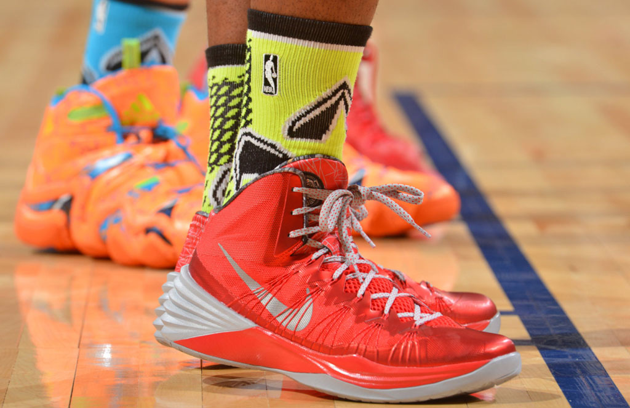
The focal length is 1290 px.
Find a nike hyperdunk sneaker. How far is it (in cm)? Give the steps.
Position in the image: (318, 298)
Edge pixels: (200, 242), (507, 378)
Size in pixels = sqrt((507 - 200)^2 + (378 - 242)^2) = 336 px
Real size: about 28.4 cm
Depth = focal length * real size / size in pixels = 1290 * 28.4 / 336 = 109.0 cm
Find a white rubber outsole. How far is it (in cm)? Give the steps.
Position in the image: (197, 309)
Edge pixels: (156, 312), (506, 380)
Size in pixels = sqrt((506 - 156)^2 + (380 - 312)^2) = 357 px
Real size: about 29.9 cm
Depth = focal length * real size / size in pixels = 1290 * 29.9 / 357 = 108.0 cm
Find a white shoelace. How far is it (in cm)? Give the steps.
Position in the image: (347, 221)
Edge pixels: (323, 189), (420, 324)
Size in pixels = sqrt((420 - 323)^2 + (324 - 189)^2) = 166 px
Real size: about 14.4 cm
Depth = focal length * real size / size in pixels = 1290 * 14.4 / 166 = 111.9 cm
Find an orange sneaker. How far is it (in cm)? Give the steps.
Position in the image: (111, 170)
Edge pixels: (73, 249), (160, 66)
Size in pixels = sqrt((160 - 73)^2 + (249 - 66)^2) = 203 px
Real size: about 23.5 cm
Depth = focal length * real size / size in pixels = 1290 * 23.5 / 203 = 149.3 cm
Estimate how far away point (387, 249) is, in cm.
153.1
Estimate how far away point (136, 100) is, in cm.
153.7
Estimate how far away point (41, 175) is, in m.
1.486
